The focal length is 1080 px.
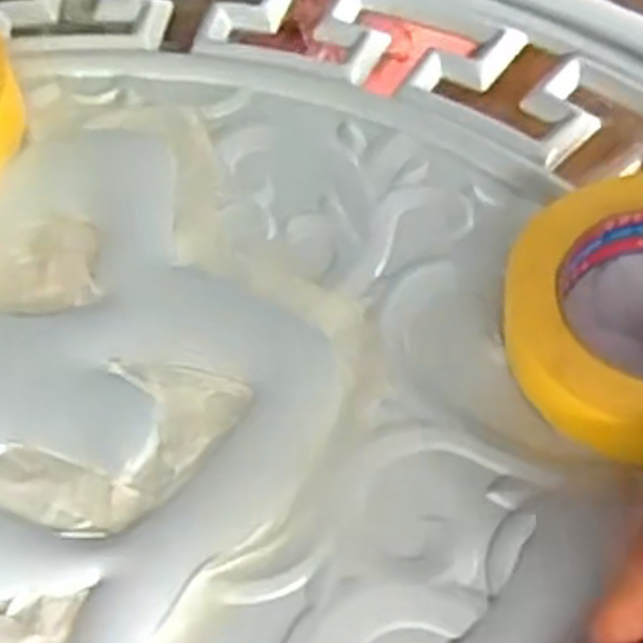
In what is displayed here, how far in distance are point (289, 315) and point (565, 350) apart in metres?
0.11

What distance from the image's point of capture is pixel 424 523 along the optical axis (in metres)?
0.36

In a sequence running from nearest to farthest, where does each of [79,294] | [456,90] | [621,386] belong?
1. [621,386]
2. [79,294]
3. [456,90]

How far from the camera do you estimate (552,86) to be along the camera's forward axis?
1.597ft

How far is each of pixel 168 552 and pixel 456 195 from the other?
190mm

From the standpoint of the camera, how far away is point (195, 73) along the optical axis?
1.674 ft

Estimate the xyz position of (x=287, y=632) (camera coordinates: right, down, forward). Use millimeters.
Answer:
(-11, 99, 340)

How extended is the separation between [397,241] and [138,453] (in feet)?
0.44

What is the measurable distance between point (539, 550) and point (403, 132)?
206 millimetres

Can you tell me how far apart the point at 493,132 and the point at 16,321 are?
0.694 feet

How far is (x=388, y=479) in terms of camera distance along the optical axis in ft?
1.21

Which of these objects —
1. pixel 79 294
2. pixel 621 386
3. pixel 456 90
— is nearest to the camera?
pixel 621 386

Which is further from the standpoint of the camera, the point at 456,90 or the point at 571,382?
the point at 456,90

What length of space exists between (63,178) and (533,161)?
199 mm

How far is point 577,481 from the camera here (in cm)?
36.0

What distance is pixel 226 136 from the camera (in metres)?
0.48

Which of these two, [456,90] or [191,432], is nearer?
[191,432]

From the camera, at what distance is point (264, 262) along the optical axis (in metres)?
0.44

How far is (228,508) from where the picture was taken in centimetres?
36.8

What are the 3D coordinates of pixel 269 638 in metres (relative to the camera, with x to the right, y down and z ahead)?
(-0.016, 0.101, 0.339)

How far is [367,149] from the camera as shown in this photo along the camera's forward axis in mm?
472

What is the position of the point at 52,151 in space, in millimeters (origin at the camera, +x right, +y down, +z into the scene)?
(-114, -72, 484)
